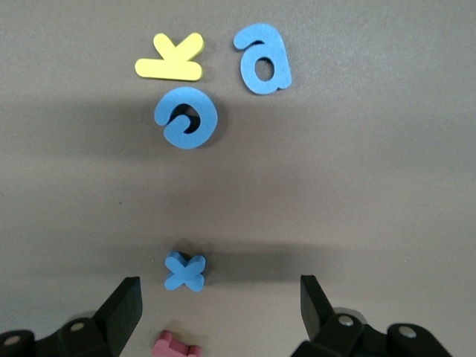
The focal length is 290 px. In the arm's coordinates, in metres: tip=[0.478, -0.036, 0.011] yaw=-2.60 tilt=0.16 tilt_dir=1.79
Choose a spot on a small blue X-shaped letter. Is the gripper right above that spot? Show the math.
Small blue X-shaped letter: pixel (184, 271)
Going straight down, the gripper lands at: (223, 266)
Error right in the picture ≈ -0.024 m
Error up in the picture ≈ 0.001 m
Picture right, in the arm's axes = (cos(yaw), sin(yaw)) = (cos(-2.60), sin(-2.60)) = (-0.857, -0.516)
Picture up, in the arm's axes = (-sin(yaw), cos(yaw)) = (0.516, -0.857)
Move = error right · picture right + error up · picture up = -0.024 · (-0.857, -0.516) + 0.001 · (0.516, -0.857) = (0.021, 0.012) m
Goal = tip + move = (0.478, -0.036) + (0.021, 0.012) = (0.499, -0.024) m
Length of the move = √(0.021² + 0.012²) = 0.024 m
Lined up (within 0.02 m)? 0.024 ≥ 0.02, so no
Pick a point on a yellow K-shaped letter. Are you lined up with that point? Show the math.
Yellow K-shaped letter: pixel (171, 59)
Going straight down, the gripper lands at: (223, 266)
Error right in the picture ≈ -0.022 m
Error up in the picture ≈ 0.122 m
Picture right, in the arm's axes = (cos(yaw), sin(yaw)) = (cos(-2.60), sin(-2.60)) = (-0.857, -0.516)
Picture up, in the arm's axes = (-sin(yaw), cos(yaw)) = (0.516, -0.857)
Move = error right · picture right + error up · picture up = -0.022 · (-0.857, -0.516) + 0.122 · (0.516, -0.857) = (0.082, -0.093) m
Goal = tip + move = (0.478, -0.036) + (0.082, -0.093) = (0.560, -0.129) m
Length of the move = √(0.082² + (-0.093)²) = 0.124 m
Lined up (within 0.02 m)? 0.124 ≥ 0.02, so no
